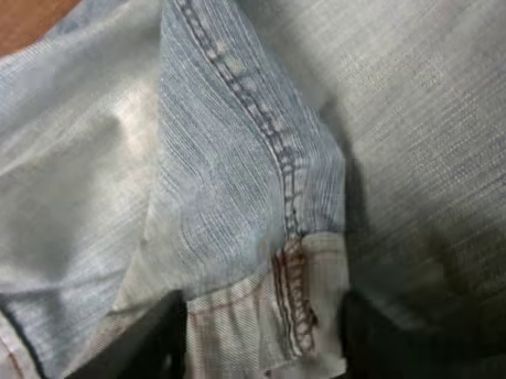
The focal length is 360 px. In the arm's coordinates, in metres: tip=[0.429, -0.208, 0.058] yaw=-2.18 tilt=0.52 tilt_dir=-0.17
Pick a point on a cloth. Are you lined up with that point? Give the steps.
Cloth: at (236, 127)
Going straight down, the gripper lands at: (270, 298)
Offset right in the image ~ -0.013 m
Offset up in the image ~ 0.050 m
Image right, in the arm's axes = (cos(yaw), sin(yaw)) = (cos(-2.18), sin(-2.18)) = (-0.572, -0.820)
Image up, in the arm's axes = (-sin(yaw), cos(yaw)) = (0.820, -0.572)
Move = offset right * image right + offset up * image up = -0.013 * (-0.572, -0.820) + 0.050 * (0.820, -0.572) = (0.048, -0.018) m
Goal = tip + move = (0.429, -0.208) + (0.048, -0.018) = (0.477, -0.226) m
Distance to move = sqrt(0.048**2 + (-0.018)**2) = 0.051 m
Lined up (within 0.02 m)? 0.051 >= 0.02, so no
